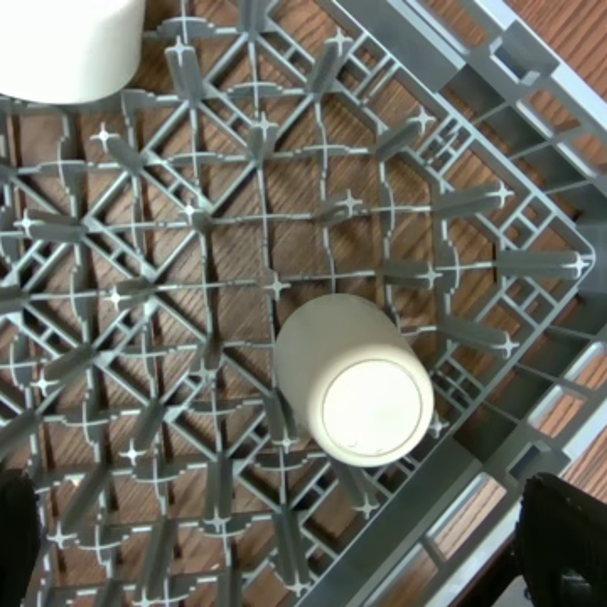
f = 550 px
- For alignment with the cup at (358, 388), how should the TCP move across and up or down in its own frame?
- right: 3.5 centimeters / down: 6.4 centimeters
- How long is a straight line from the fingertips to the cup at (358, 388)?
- 15.1 centimeters
